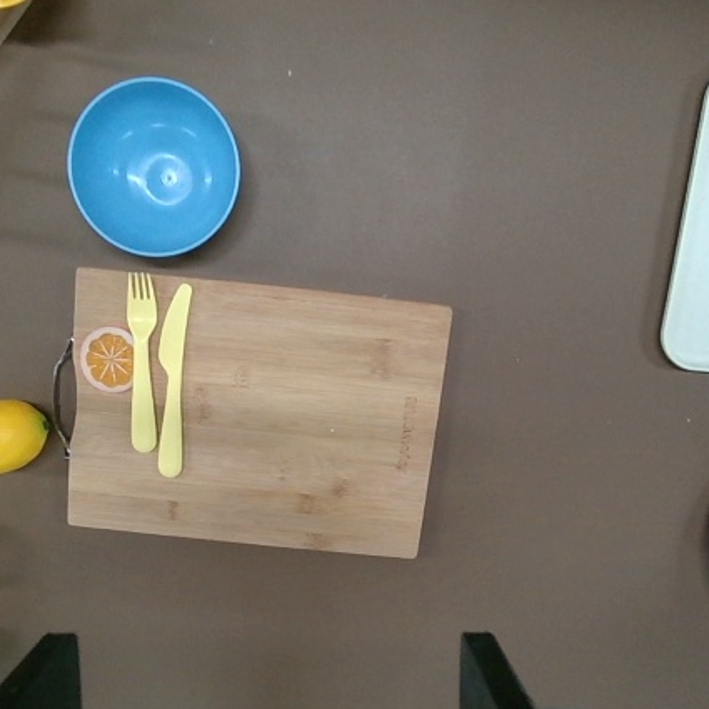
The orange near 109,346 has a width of 46 mm.
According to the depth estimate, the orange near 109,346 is 567 mm from the camera.
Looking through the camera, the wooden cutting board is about 580 mm away.
